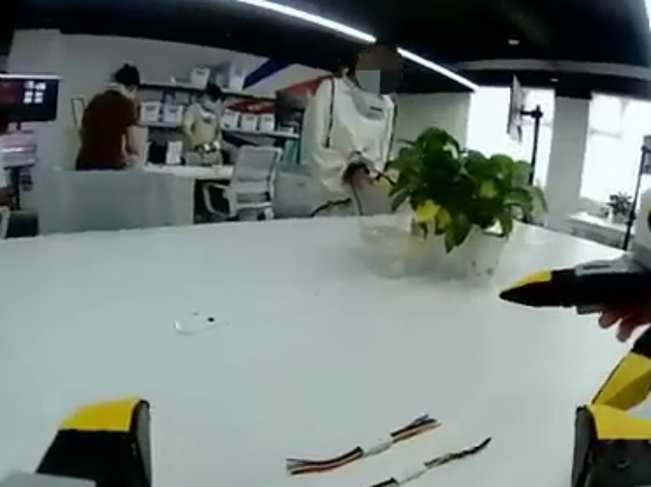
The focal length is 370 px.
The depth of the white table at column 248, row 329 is 0.508 metres.
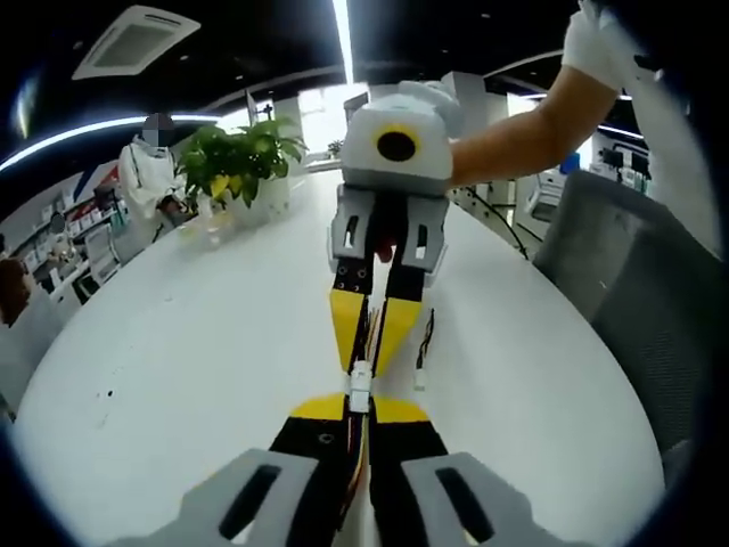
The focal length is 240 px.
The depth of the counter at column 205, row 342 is 0.235 metres.
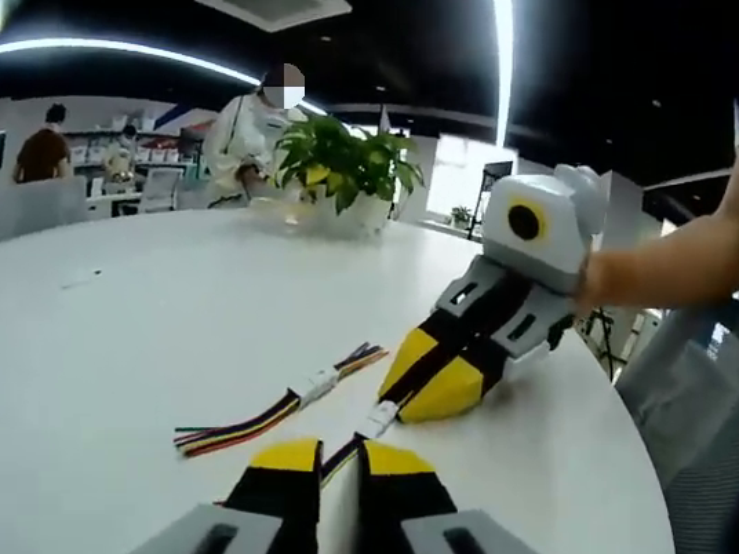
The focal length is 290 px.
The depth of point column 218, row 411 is 0.121 metres.
